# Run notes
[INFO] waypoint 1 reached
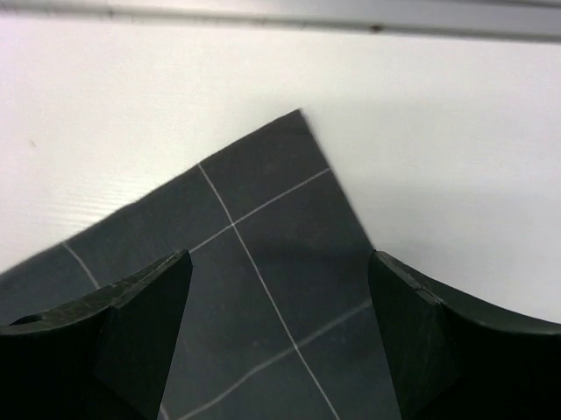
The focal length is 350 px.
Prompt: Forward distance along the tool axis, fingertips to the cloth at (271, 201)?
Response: 71 mm

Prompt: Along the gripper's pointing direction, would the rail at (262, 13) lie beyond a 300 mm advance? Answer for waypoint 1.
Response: no

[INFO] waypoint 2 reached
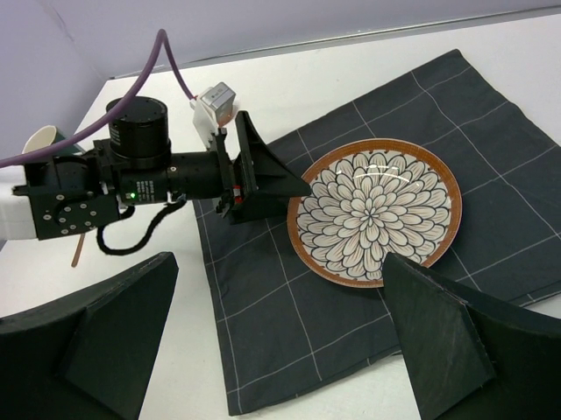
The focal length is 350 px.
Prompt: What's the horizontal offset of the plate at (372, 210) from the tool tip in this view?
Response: right: 120 mm

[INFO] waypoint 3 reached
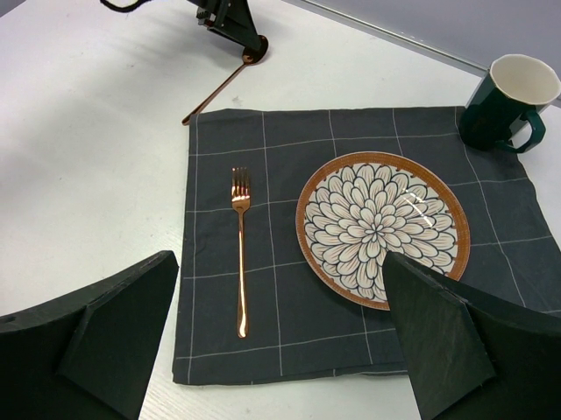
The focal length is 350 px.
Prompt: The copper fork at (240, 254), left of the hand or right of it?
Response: left

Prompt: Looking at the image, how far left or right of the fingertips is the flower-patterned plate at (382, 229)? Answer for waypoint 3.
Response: right: 130 mm

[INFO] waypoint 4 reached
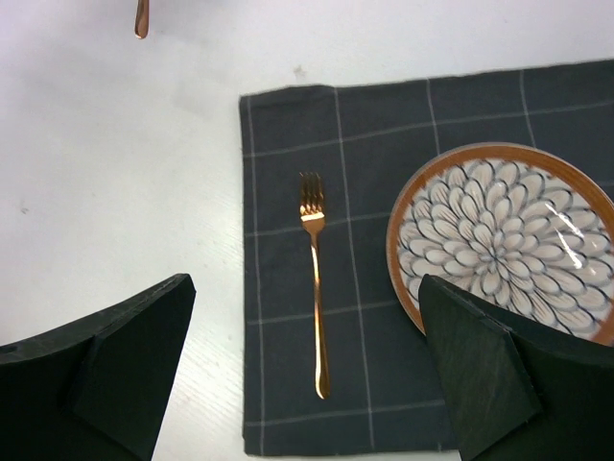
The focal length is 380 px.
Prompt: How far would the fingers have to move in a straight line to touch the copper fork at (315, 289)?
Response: 217 mm

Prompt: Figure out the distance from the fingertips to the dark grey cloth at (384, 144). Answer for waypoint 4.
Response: 282 mm

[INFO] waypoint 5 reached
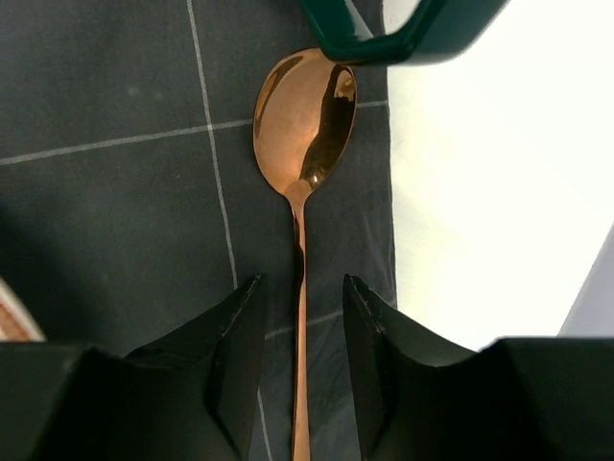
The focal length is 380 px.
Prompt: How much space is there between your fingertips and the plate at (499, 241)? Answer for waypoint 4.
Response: 274 mm

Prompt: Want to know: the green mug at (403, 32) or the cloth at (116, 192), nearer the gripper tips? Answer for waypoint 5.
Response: the cloth

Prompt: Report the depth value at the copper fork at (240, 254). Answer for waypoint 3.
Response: 418 mm

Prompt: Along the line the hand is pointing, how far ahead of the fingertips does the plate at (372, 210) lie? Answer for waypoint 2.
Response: 206 mm

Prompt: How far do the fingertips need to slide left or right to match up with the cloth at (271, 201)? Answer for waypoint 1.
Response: left: 5 mm

